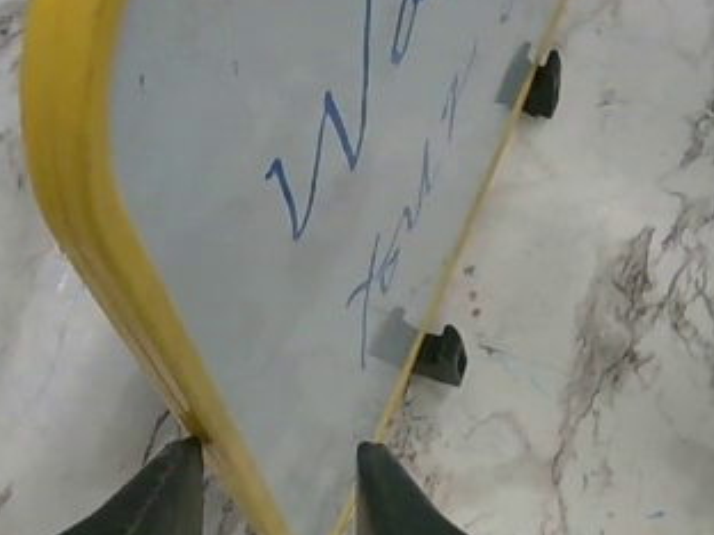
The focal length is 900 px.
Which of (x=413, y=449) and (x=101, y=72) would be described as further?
(x=413, y=449)

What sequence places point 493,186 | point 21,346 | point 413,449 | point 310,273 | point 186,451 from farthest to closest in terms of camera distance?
point 493,186
point 413,449
point 21,346
point 310,273
point 186,451

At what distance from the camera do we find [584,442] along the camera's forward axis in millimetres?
385

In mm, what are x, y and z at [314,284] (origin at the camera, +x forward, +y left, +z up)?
(173, 8, -4)

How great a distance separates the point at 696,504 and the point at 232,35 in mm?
355

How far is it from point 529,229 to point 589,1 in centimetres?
13.4

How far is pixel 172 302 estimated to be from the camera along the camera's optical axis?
0.367ft

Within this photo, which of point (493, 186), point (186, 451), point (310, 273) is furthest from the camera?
point (493, 186)

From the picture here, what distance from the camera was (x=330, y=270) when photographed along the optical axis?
18.1 centimetres

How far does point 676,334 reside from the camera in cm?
41.9

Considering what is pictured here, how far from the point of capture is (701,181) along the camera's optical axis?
452 mm

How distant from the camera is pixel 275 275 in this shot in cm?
14.9

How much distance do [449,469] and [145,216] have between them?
0.28 meters

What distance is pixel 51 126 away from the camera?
3.31 inches

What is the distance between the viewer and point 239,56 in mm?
111

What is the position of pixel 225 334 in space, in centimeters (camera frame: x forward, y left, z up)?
(13.5, 2.0, -1.0)

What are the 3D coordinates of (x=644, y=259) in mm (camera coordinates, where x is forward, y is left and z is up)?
(426, -134, 3)

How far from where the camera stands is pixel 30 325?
1.065 ft

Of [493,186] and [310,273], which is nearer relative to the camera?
[310,273]

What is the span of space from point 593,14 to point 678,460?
0.729 feet

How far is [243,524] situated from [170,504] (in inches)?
8.91

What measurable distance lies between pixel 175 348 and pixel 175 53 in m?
0.04

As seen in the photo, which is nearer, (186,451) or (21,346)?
(186,451)
